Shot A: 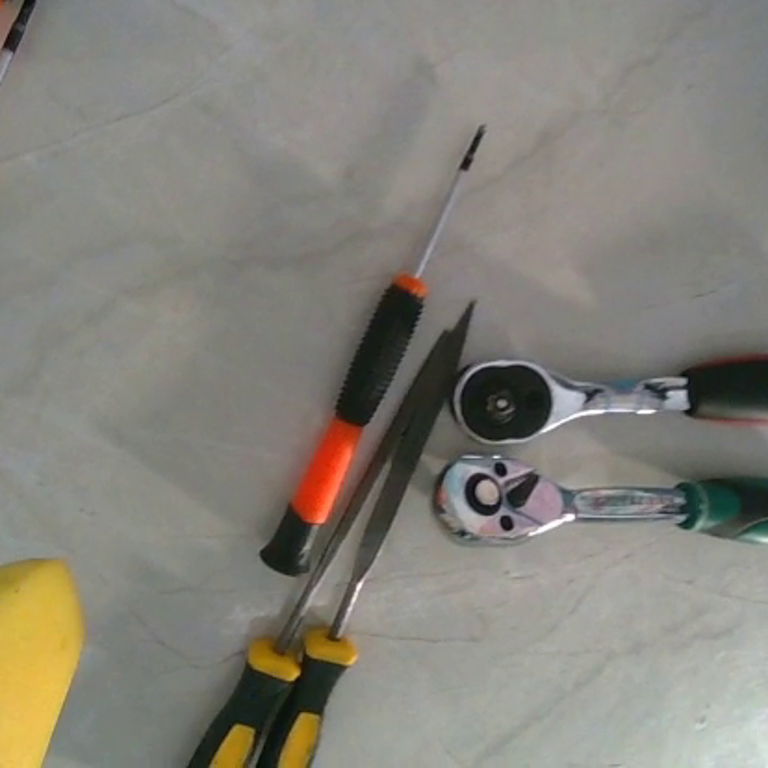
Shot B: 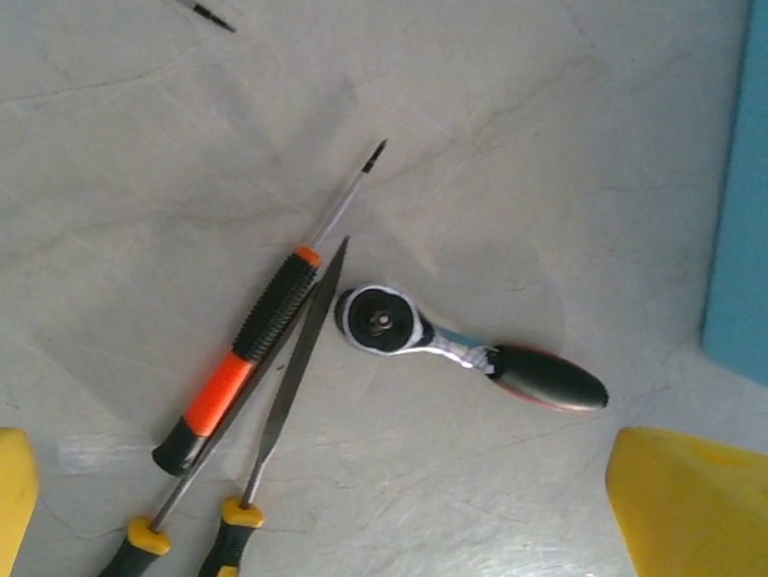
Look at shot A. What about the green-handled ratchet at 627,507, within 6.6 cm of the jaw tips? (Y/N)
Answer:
N.
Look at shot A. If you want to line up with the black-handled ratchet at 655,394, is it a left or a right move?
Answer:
From what I can see, right.
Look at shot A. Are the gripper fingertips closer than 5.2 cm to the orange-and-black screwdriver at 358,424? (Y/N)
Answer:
N.
